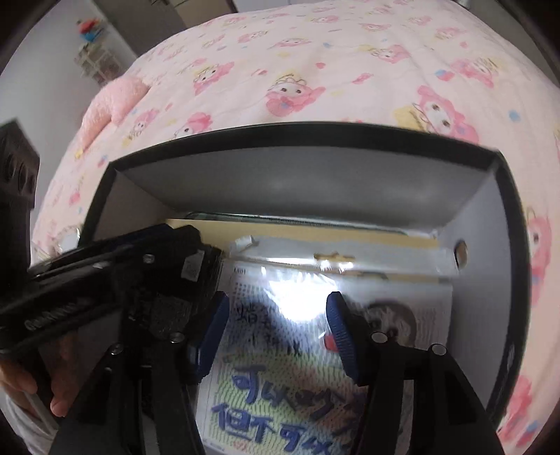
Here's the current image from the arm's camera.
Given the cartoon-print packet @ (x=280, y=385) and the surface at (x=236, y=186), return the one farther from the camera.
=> the surface at (x=236, y=186)
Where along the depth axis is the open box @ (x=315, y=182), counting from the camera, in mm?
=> about 134 mm
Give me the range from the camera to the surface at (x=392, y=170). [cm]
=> about 10 cm
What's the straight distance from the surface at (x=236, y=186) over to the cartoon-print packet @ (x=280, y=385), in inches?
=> about 6 in
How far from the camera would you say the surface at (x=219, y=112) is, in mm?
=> about 253 mm
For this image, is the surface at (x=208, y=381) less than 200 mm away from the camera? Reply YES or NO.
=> YES
